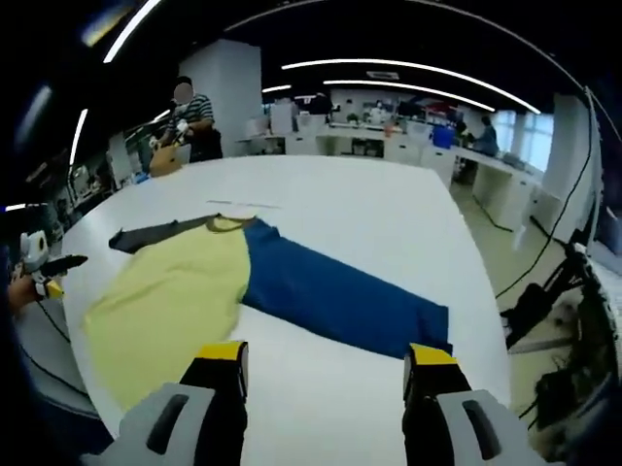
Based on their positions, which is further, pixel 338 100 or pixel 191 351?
pixel 338 100

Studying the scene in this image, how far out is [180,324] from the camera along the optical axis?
21.0 cm

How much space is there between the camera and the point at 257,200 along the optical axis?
0.523 m

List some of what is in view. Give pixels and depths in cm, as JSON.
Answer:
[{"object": "person", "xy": [190, 121], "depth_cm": 115.6}]

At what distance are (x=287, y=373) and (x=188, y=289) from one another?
19.2 centimetres

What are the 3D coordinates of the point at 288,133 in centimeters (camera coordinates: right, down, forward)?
(-39.8, -139.2, 219.6)

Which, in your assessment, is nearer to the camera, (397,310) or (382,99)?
(397,310)

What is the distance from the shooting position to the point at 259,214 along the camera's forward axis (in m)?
0.458

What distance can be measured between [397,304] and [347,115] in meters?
5.542

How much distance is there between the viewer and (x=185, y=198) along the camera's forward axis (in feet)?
1.961

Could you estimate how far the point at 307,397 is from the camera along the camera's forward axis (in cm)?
15.5

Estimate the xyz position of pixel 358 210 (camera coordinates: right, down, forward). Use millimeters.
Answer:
(85, -88, 464)

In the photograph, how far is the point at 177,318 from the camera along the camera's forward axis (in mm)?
216

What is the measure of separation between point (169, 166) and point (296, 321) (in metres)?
1.455

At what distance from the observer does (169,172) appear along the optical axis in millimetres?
1061

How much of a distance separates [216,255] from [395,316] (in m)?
0.285

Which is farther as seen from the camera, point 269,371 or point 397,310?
point 397,310

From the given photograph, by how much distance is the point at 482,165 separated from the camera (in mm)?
2104
